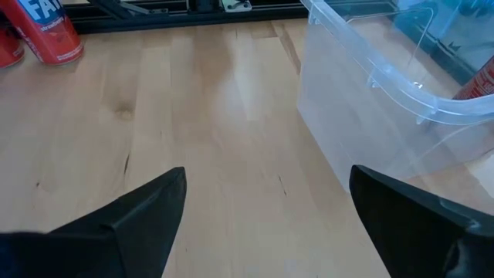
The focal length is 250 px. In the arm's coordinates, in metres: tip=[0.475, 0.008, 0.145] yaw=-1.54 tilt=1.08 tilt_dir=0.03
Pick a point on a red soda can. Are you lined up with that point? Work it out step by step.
Red soda can: at (479, 87)
Spot straight below the gripper: (256, 271)
Gap right in the picture ≈ 0.231 m
Gap up in the picture ≈ 0.151 m
Picture right, in the arm's axes = (cos(yaw), sin(yaw)) = (cos(-1.54), sin(-1.54)) = (0.031, -1.000)
Picture up, in the arm's axes = (-sin(yaw), cos(yaw)) = (1.000, 0.031)
Move = gap right × picture right + gap up × picture up = 0.231 × (0.031, -1.000) + 0.151 × (1.000, 0.031) = (0.158, -0.226) m
Target = tip + move = (0.475, 0.008) + (0.158, -0.226) = (0.633, -0.218) m
Distance to move = √(0.158² + (-0.226)²) = 0.276 m
Lined up (within 0.02 m)? 0.276 ≥ 0.02, so no
